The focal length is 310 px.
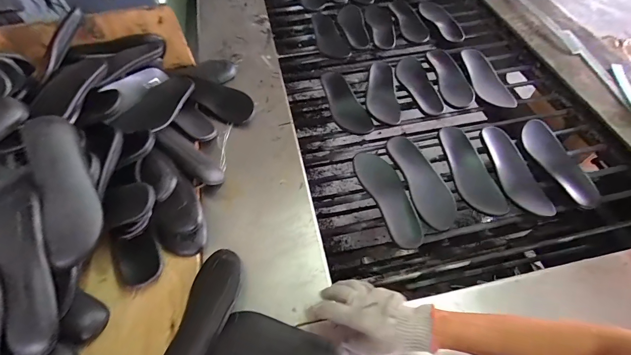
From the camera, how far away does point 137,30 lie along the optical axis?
79.2cm

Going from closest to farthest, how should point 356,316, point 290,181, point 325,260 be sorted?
1. point 356,316
2. point 325,260
3. point 290,181

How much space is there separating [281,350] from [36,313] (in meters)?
0.360

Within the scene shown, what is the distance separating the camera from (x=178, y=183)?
0.630m

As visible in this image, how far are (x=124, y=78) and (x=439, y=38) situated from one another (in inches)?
37.26

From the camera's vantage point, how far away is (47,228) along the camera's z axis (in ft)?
1.560

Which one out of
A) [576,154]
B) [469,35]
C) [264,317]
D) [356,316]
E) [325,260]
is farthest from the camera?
[469,35]

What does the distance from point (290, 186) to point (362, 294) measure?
30.4cm

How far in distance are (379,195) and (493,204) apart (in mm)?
246

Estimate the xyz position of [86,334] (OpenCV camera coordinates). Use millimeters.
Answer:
(-380, 260, 509)

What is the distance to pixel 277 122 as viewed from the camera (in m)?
0.801

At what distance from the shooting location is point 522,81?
92.0 centimetres

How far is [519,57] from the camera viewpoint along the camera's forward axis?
0.936 meters

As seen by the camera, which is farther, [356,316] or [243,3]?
[243,3]

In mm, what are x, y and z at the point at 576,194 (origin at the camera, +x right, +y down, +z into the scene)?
(591, 39, 693)

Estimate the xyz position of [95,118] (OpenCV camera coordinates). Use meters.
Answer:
(-0.437, -0.118, 0.608)

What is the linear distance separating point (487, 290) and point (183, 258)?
57.6 centimetres

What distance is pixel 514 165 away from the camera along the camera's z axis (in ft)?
2.496

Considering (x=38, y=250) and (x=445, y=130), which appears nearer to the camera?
(x=38, y=250)

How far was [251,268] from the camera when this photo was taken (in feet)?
1.926

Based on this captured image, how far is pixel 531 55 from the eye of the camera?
2.989 feet

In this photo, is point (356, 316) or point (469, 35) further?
point (469, 35)

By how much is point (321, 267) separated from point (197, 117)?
48.6cm
